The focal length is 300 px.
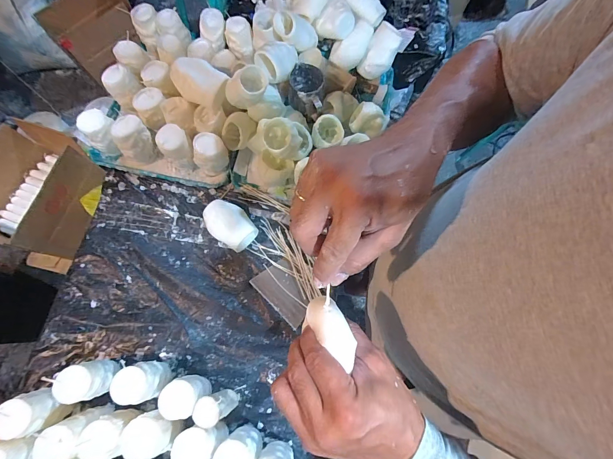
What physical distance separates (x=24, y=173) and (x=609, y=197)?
1.471 metres

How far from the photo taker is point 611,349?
0.151 metres

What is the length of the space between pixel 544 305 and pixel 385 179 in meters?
0.124

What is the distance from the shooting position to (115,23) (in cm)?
151.9

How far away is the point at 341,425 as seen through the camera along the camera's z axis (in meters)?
0.209

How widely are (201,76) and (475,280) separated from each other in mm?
636

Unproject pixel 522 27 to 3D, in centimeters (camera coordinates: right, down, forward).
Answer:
(21.1, -19.8, 29.4)

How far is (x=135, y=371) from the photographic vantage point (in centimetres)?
51.4

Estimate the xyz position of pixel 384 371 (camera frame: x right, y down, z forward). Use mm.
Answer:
(64, 115, 245)

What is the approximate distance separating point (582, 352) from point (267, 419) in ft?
1.831

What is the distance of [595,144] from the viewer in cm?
17.3

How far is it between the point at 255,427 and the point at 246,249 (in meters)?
0.352

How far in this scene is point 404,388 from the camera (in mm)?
248

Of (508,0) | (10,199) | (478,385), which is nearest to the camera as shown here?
(478,385)

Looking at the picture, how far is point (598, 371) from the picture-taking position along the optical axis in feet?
0.509

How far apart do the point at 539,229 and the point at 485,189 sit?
0.197ft

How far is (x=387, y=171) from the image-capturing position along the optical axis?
216 mm

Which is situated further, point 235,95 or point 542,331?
point 235,95

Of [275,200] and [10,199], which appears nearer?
[275,200]

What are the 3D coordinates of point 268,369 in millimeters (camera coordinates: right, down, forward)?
(-76, 277, 596)

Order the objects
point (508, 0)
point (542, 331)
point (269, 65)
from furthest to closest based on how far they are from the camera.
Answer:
point (508, 0) > point (269, 65) > point (542, 331)

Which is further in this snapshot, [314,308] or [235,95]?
[235,95]

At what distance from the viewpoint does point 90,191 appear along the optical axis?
103.5cm
